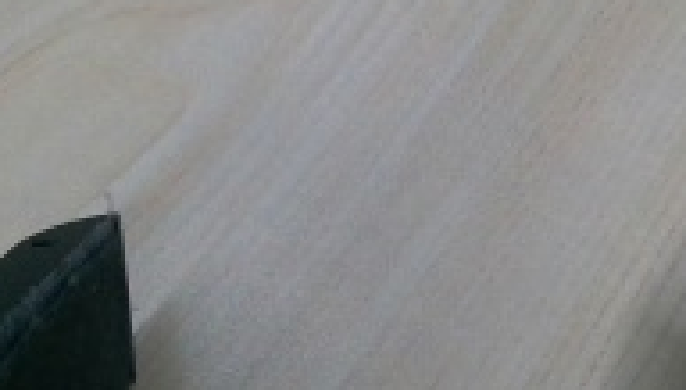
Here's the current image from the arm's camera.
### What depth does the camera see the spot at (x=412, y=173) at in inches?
4.6 inches

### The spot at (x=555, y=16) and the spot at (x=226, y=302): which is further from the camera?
the spot at (x=555, y=16)

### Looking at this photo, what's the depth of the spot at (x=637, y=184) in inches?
4.5 inches

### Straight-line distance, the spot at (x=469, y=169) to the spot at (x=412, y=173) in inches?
0.3 inches

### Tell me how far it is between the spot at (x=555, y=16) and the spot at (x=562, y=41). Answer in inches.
0.2 inches

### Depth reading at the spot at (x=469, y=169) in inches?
4.6 inches

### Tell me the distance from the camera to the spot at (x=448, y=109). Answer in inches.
4.8 inches

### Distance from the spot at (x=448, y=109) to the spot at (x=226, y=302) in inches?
1.8 inches

